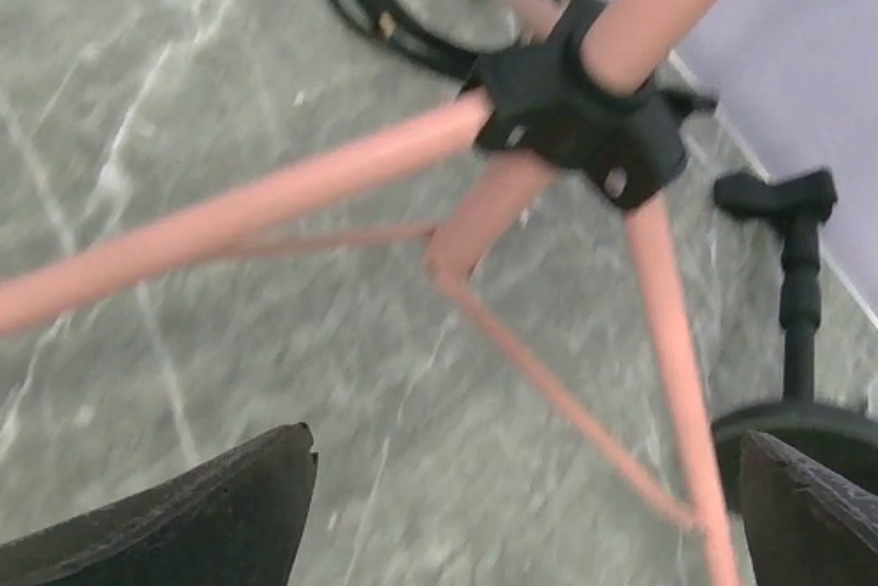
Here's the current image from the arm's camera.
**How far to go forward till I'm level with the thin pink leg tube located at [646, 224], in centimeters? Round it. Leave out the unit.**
11

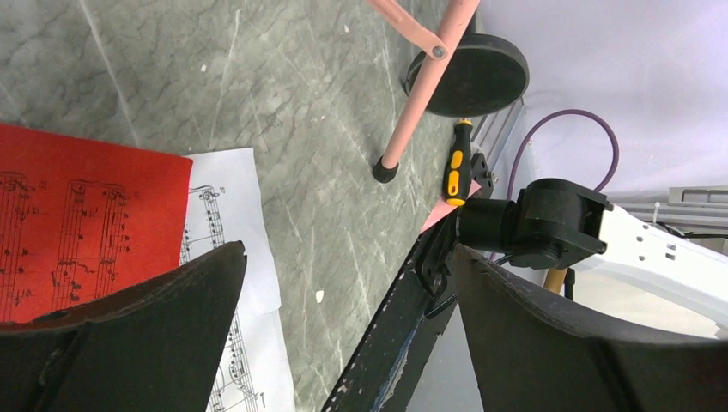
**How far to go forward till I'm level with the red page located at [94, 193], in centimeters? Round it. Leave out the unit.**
3

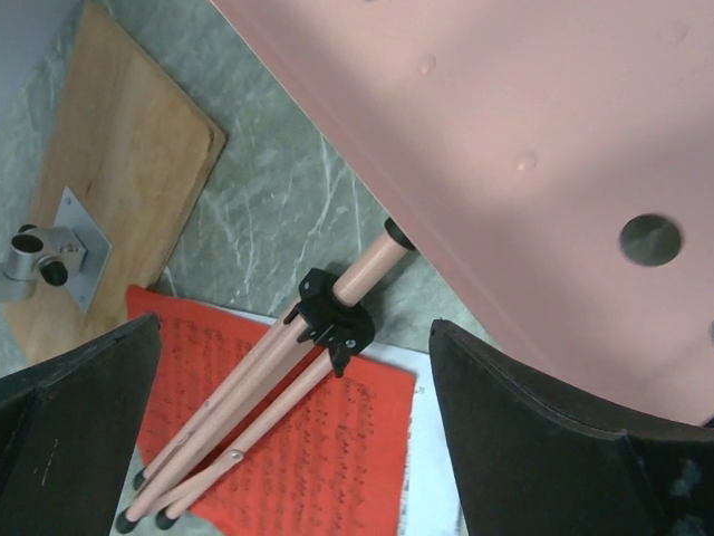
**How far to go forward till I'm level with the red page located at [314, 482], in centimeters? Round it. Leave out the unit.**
3

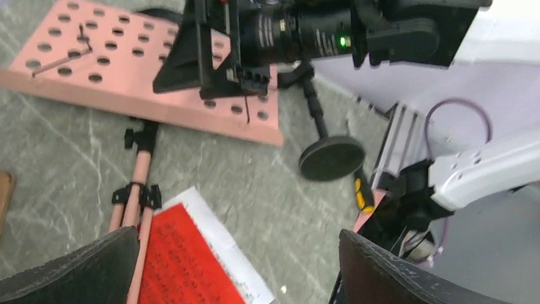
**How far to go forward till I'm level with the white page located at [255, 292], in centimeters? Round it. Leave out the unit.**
13

